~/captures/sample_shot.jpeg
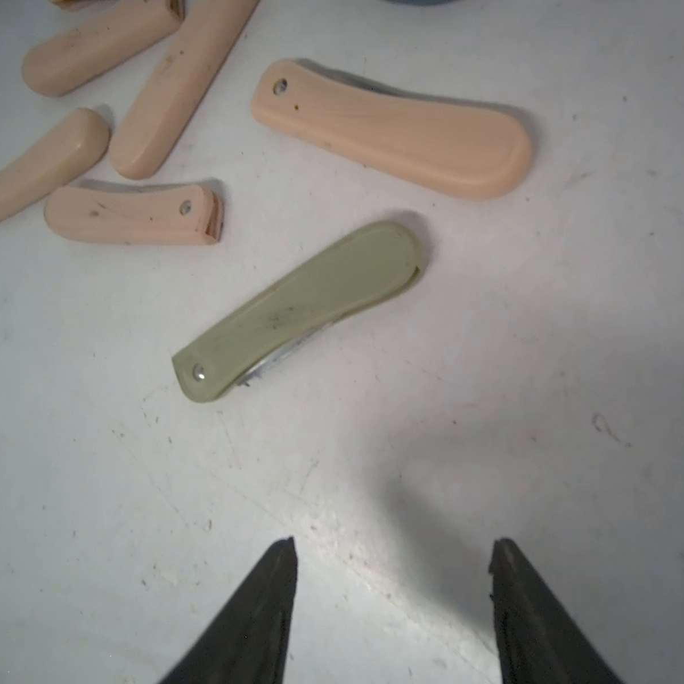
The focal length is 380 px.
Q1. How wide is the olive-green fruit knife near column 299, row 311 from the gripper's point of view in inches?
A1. 0.9 in

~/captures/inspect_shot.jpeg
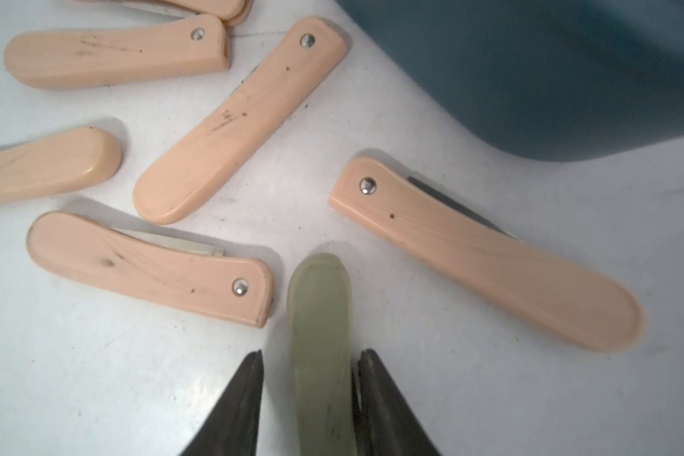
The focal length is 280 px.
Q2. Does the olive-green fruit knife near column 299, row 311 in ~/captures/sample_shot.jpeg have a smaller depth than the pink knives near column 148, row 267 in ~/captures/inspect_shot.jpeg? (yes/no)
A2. No

